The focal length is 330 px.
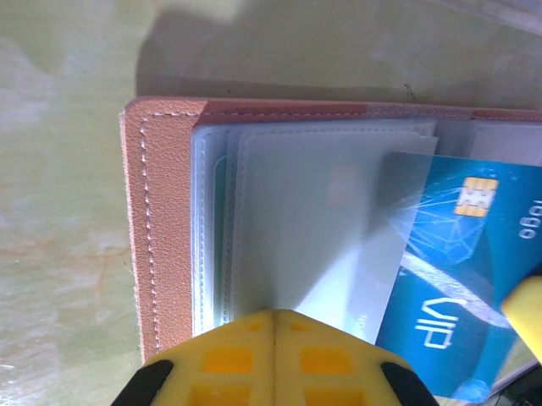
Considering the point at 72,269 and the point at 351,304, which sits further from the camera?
the point at 351,304

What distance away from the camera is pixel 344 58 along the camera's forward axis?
0.081 m

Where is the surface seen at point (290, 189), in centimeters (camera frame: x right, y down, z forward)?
(0.5, -0.3, 7.7)

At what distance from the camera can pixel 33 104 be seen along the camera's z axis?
0.058 m

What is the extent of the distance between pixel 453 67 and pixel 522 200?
4.3 cm

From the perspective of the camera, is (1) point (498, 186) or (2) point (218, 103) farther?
(1) point (498, 186)

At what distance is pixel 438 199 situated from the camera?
0.090 meters

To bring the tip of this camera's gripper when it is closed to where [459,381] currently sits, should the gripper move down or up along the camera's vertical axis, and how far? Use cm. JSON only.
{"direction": "down", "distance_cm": 3.0}

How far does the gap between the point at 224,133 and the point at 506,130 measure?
98 mm

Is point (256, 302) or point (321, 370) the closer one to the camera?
point (321, 370)

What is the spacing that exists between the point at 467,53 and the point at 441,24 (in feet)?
0.053

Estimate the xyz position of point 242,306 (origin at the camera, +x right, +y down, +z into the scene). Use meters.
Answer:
(-0.007, 0.027, 0.086)

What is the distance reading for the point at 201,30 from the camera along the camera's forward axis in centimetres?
6.5

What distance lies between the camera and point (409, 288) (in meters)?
0.103

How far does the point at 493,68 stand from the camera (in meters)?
0.107

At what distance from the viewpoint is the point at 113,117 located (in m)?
0.064

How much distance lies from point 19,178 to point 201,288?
0.044m

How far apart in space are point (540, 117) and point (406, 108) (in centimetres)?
6.7

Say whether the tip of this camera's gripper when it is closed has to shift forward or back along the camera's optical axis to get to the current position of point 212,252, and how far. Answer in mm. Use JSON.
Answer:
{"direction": "back", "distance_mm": 19}

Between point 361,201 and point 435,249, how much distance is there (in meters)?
0.029

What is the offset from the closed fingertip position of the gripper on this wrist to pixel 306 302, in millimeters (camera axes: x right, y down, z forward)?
(9, -1, 1)

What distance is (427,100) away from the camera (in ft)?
0.327

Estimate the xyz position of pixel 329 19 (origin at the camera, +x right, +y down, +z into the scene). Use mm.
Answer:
(13, -42, 75)

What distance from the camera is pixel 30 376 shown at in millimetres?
79

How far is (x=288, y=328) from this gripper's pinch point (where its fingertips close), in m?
0.018
